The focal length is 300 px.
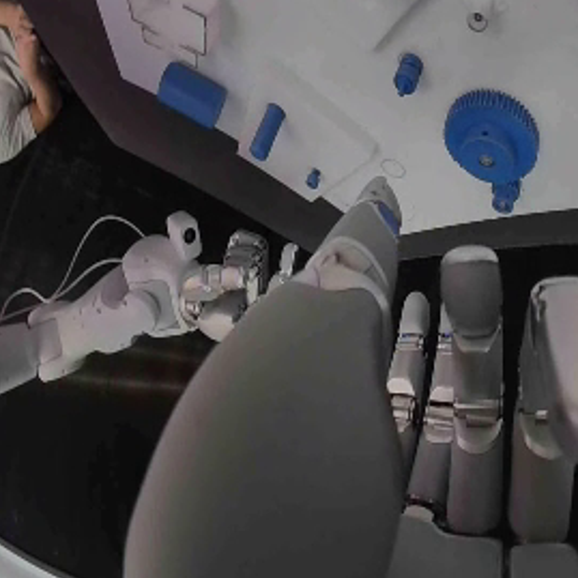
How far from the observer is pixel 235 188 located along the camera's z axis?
0.503 m

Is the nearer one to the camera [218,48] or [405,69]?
[405,69]

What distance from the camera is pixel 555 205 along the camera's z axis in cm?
14.4

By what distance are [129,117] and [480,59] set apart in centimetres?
50.4

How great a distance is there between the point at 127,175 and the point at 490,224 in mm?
1460

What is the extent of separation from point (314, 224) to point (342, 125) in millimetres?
261

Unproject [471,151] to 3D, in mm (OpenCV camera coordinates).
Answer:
(105, -70, 142)

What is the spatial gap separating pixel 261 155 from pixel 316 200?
0.179 meters

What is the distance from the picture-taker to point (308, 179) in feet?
0.890

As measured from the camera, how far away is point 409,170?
22.6 centimetres

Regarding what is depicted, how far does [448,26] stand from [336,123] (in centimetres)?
10.7

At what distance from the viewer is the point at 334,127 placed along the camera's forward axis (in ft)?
0.689

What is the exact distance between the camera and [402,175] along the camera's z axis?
0.236 meters

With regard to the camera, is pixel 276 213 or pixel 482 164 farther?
pixel 276 213

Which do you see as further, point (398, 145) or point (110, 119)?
point (110, 119)

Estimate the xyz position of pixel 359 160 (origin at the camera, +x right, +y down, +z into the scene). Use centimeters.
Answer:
(5.7, -8.8, 23.0)

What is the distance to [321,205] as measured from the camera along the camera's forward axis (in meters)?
0.391

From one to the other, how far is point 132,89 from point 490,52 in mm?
418

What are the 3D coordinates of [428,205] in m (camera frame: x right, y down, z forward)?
(0.132, -0.068, 0.252)

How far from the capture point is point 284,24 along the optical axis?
6.27 inches

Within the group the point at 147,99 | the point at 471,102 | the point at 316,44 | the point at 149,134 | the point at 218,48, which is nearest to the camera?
the point at 471,102

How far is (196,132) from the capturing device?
380 millimetres

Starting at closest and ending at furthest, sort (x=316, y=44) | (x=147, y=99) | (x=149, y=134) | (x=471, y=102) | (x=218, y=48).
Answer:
(x=471, y=102)
(x=316, y=44)
(x=218, y=48)
(x=147, y=99)
(x=149, y=134)
